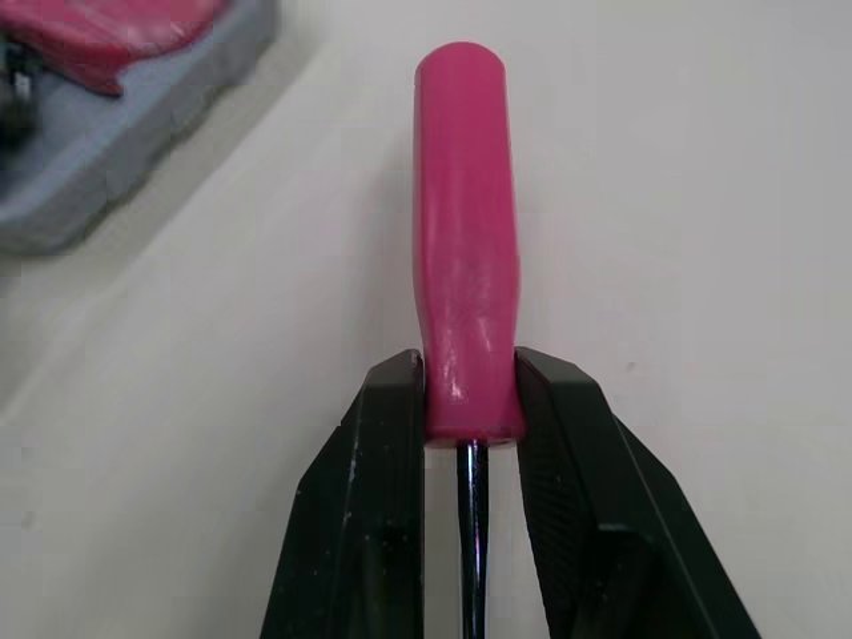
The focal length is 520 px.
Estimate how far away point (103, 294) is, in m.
0.132
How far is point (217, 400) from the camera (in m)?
0.126
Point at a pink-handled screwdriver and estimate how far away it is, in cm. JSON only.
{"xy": [466, 240], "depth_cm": 9.8}
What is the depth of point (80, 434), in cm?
11.9
